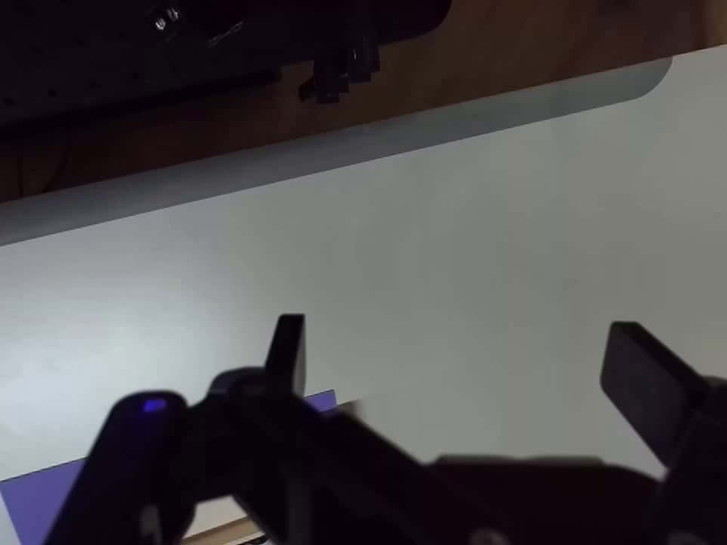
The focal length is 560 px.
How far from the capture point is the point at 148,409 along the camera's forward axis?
0.10 m

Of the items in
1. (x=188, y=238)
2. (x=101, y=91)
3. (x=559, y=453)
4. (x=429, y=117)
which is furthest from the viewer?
(x=559, y=453)

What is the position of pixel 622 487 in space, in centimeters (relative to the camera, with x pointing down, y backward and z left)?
(3.5, -9.1, -4.2)

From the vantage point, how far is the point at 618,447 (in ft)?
2.34

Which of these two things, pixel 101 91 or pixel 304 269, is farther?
pixel 304 269

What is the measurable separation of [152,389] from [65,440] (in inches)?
3.60

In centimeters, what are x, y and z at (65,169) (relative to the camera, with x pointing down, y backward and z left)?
(-20.8, -111.7, 60.4)

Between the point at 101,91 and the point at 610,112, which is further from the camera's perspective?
the point at 610,112

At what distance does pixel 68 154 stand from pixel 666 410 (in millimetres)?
1216

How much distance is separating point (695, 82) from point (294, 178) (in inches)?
18.26

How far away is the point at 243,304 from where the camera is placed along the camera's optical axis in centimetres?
54.0

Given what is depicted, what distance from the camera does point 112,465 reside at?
90 millimetres

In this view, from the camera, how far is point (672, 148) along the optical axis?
2.095ft

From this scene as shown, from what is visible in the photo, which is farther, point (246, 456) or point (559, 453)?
point (559, 453)

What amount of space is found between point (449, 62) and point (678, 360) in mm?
1286

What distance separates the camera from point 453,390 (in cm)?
62.8

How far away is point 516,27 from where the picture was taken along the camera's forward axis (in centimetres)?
133.5

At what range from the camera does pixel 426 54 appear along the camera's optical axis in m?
1.29

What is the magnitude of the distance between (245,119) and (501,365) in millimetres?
821

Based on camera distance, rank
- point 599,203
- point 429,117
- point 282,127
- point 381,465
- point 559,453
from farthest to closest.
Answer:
point 282,127
point 559,453
point 599,203
point 429,117
point 381,465

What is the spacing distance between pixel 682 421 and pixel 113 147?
1.20 m

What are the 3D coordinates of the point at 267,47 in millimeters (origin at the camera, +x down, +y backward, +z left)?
(-200, -493, 85)

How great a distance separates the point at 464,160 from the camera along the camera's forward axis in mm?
572
